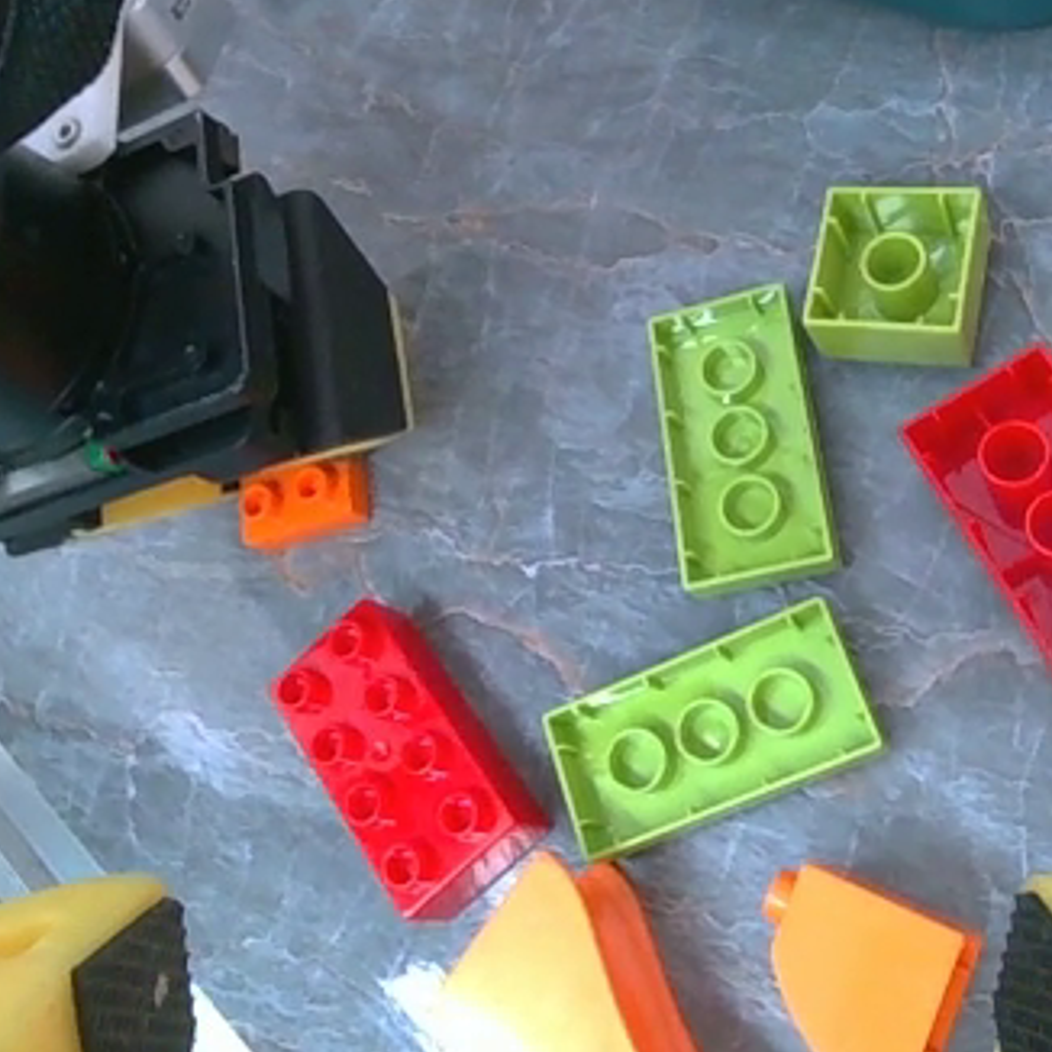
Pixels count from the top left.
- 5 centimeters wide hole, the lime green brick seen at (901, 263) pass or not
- Yes.
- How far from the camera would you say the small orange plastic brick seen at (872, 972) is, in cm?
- 20.6 centimeters.
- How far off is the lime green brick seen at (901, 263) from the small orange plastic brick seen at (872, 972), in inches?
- 5.5 inches.
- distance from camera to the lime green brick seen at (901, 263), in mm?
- 262 millimeters.
